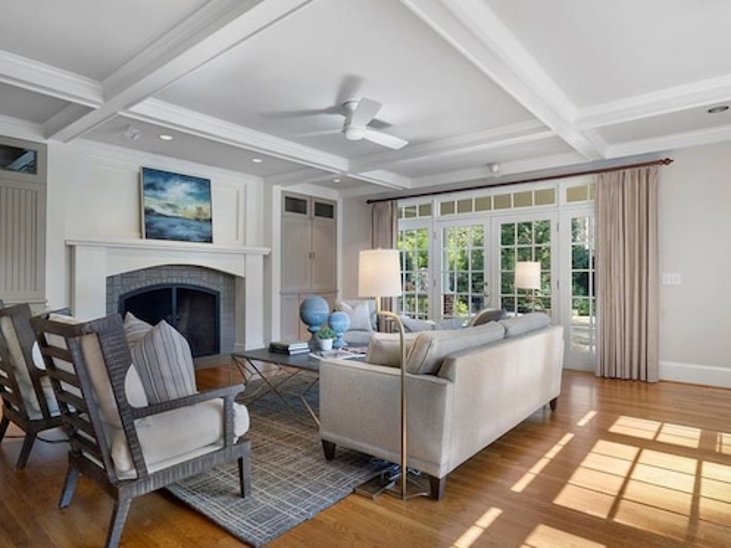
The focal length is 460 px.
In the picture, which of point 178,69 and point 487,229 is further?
point 487,229

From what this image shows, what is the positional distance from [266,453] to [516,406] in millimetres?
1670

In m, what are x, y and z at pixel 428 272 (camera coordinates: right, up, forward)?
(0.96, 0.03, 7.00)

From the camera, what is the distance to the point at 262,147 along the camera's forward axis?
495cm

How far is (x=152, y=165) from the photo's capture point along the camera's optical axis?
18.0 feet

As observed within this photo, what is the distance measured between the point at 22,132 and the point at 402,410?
4547 millimetres

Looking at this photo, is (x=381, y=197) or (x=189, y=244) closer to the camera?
(x=189, y=244)

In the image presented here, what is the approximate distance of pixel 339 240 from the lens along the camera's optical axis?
25.7 feet

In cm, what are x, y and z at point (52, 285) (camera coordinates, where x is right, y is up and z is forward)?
(-313, -11, 477)

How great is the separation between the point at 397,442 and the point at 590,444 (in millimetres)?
1491

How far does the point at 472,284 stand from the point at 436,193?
57.8 inches

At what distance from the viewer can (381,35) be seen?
2.85 metres

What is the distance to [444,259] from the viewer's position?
6834 mm

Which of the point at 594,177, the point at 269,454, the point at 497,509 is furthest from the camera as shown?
the point at 594,177

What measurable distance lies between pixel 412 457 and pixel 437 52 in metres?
2.54

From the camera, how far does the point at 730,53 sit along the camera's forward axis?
10.0 feet

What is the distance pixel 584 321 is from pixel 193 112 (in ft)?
15.8

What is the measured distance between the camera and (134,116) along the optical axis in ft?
12.9

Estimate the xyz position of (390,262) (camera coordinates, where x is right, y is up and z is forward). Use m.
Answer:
(0.15, 0.07, 2.80)

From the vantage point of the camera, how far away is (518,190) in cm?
602

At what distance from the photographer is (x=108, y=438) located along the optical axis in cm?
209

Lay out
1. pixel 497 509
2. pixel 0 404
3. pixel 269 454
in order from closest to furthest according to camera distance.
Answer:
pixel 497 509
pixel 269 454
pixel 0 404

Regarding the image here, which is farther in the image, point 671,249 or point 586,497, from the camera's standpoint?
point 671,249
